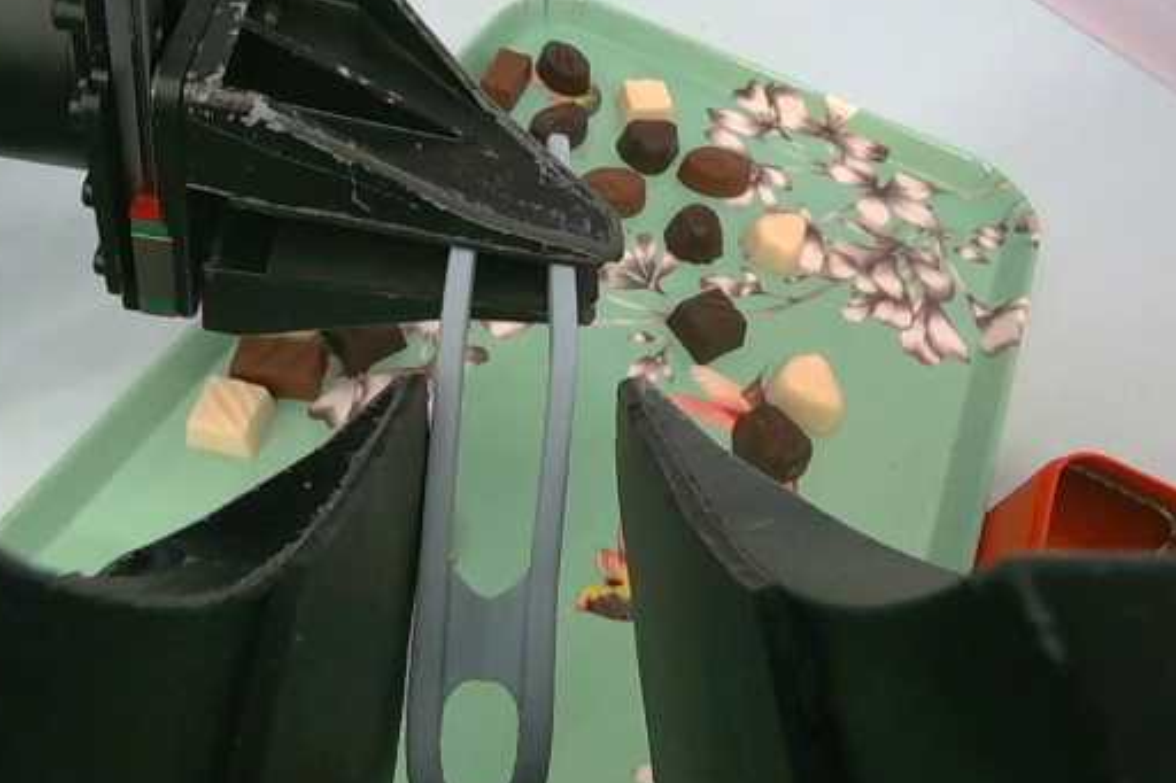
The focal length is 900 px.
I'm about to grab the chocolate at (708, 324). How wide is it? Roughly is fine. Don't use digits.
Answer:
three centimetres
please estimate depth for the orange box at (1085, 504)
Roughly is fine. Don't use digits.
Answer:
thirty-three centimetres
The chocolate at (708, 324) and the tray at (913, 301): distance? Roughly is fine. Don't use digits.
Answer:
twelve centimetres
